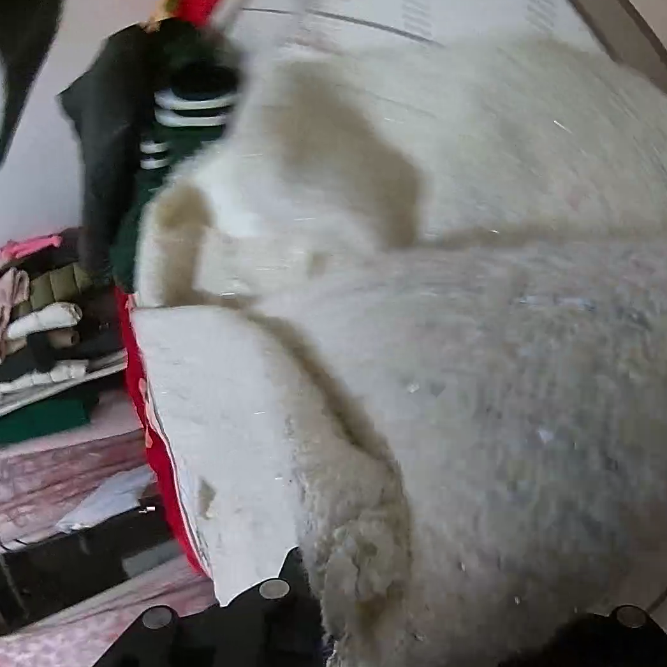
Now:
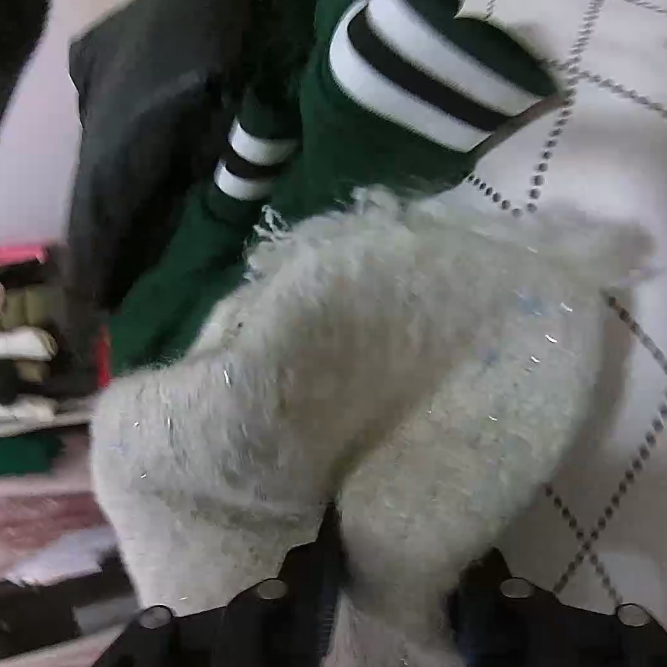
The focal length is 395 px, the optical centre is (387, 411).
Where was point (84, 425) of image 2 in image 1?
[116, 375]
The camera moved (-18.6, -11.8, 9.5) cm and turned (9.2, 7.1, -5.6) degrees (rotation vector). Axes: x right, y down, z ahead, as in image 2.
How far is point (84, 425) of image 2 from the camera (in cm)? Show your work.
Same point in image 1: (116, 375)
Lens distortion: too large to triangulate
Estimated depth ≈ 125.1 cm
